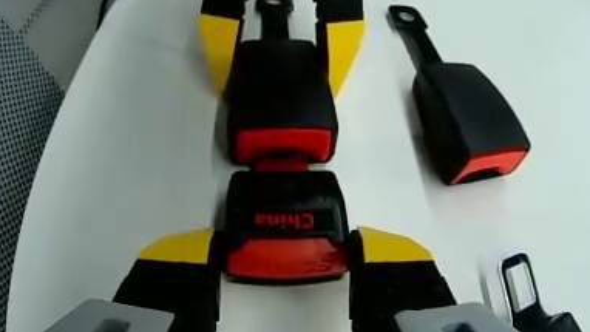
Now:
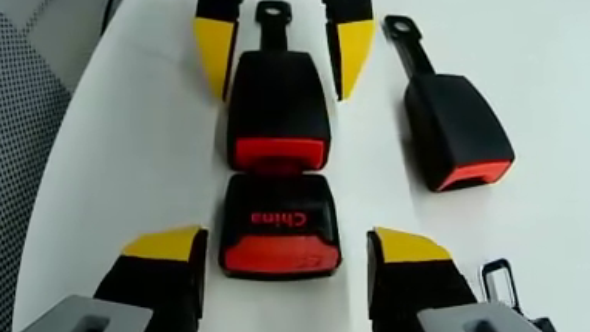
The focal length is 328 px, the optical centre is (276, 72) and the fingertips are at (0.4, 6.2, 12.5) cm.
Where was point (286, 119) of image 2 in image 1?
[290, 111]
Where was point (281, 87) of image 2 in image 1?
[284, 75]
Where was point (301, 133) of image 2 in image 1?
[307, 123]
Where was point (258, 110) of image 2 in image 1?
[260, 102]
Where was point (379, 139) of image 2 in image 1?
[389, 130]
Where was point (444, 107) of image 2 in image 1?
[454, 96]
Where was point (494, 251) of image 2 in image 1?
[512, 245]
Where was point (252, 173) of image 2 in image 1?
[255, 169]
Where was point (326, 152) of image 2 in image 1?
[333, 142]
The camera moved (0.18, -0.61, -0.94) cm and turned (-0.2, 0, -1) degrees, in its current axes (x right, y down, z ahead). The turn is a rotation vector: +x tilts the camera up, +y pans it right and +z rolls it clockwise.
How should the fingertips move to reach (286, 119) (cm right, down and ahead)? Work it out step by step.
Same point in image 1: (290, 111)
Lens distortion: small
With the camera's turn undone = (290, 111) rotated by (0.2, 0, 1) degrees = (289, 110)
Shift in y = 110 - 119 = -9 px, too small to triangulate
Depth ~ 15.6 cm
Right of the camera = (x - centre x) * depth / focal length = (286 - 276) * 15.6 / 328 = 0.5 cm
Down from the camera = (y - centre y) * depth / focal length = (119 - 72) * 15.6 / 328 = 2.2 cm
Offset = (right, down, depth) - fingertips = (0.5, 2.2, 15.6) - (0.4, 6.2, 12.5) = (0.1, -4.0, 3.1) cm
Between the fingers? no
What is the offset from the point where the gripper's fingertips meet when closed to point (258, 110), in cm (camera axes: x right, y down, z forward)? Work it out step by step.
Same point in image 1: (260, 102)
Lens distortion: too large to triangulate
Depth ~ 16.0 cm
Right of the camera = (x - centre x) * depth / focal length = (258 - 276) * 16.0 / 328 = -0.9 cm
Down from the camera = (y - centre y) * depth / focal length = (110 - 72) * 16.0 / 328 = 1.9 cm
Offset = (right, down, depth) - fingertips = (-0.9, 1.9, 16.0) - (0.4, 6.2, 12.5) = (-1.3, -4.3, 3.5) cm
Between the fingers? no
